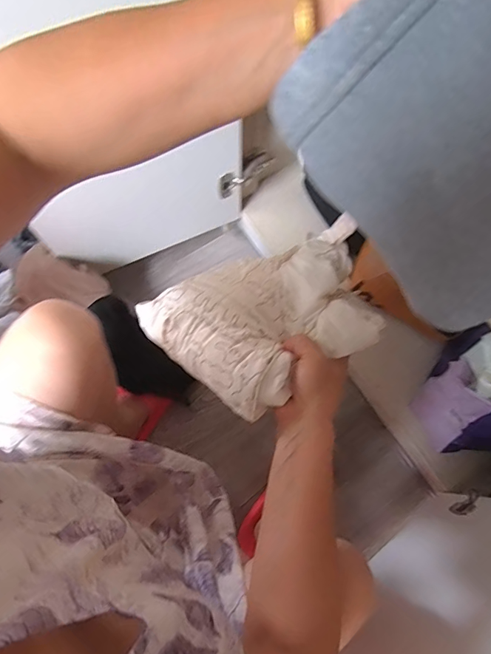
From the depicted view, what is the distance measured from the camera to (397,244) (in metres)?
0.240

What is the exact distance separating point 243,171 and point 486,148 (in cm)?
64.8

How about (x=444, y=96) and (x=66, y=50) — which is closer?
(x=444, y=96)

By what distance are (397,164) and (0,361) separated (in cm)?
43.2

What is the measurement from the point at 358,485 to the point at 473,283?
674mm

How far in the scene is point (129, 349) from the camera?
3.239ft

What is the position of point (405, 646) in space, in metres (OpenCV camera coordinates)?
(0.174, 0.348, 0.415)

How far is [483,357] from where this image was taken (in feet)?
2.018

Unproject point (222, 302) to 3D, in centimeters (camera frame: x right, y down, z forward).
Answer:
(-2.2, -2.2, 42.3)

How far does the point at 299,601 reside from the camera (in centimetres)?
32.4

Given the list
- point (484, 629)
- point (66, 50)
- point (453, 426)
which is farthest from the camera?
point (453, 426)

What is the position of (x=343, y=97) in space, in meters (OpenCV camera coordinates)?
(0.044, -0.101, 0.202)

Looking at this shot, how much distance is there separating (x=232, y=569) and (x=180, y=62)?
0.439m

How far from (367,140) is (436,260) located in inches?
3.22

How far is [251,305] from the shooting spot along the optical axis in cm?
42.6

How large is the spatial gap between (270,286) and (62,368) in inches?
9.51

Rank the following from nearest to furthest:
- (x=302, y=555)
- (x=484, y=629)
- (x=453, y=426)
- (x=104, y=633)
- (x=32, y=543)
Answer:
(x=104, y=633) < (x=32, y=543) < (x=302, y=555) < (x=484, y=629) < (x=453, y=426)

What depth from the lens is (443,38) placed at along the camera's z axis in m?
0.198

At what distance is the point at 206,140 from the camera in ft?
2.336

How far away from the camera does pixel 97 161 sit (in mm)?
277

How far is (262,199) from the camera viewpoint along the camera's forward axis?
94.1 centimetres

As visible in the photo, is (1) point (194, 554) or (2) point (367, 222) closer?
(2) point (367, 222)

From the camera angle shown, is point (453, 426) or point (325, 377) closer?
point (325, 377)
